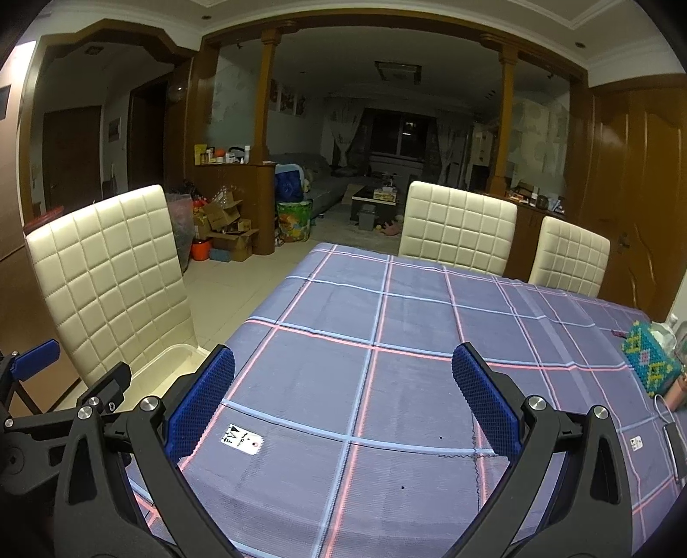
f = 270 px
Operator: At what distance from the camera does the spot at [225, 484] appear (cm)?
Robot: 18 cm
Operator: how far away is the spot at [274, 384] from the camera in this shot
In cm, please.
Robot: 32 cm
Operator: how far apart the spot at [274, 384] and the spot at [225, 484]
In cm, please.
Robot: 15 cm
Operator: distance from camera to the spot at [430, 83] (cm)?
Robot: 343 cm
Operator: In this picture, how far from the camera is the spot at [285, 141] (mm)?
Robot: 4037 mm
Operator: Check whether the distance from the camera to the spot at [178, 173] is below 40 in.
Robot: no
